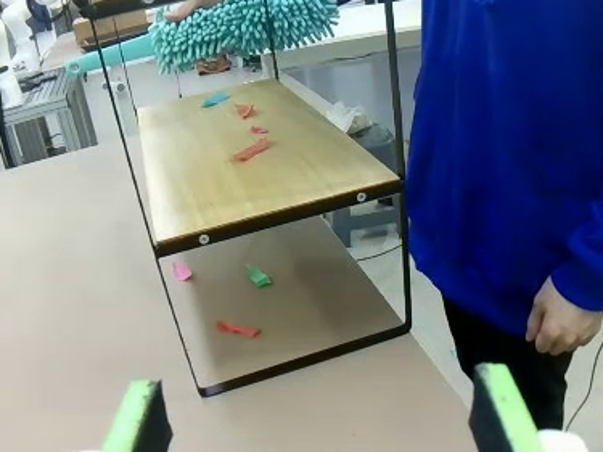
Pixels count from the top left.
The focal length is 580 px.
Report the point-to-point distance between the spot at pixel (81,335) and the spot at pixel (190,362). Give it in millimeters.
About 150 mm.

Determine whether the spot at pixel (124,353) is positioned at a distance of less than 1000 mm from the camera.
Yes.

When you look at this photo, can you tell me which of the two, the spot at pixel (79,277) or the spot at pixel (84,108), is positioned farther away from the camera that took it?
The spot at pixel (84,108).

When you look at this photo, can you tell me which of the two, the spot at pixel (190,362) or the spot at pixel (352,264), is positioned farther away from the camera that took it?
The spot at pixel (352,264).

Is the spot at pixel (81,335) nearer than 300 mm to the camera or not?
No.

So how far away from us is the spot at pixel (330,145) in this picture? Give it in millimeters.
About 546 mm.

